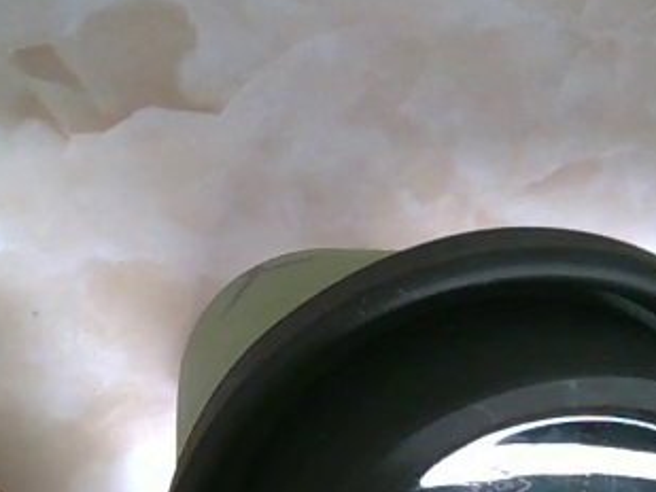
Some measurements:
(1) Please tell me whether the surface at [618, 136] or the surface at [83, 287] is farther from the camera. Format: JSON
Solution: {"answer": "surface at [618, 136]"}
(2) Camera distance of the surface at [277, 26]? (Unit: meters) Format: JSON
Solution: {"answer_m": 0.197}
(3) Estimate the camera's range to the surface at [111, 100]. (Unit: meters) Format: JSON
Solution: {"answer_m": 0.189}
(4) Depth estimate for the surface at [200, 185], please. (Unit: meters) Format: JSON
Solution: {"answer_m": 0.196}
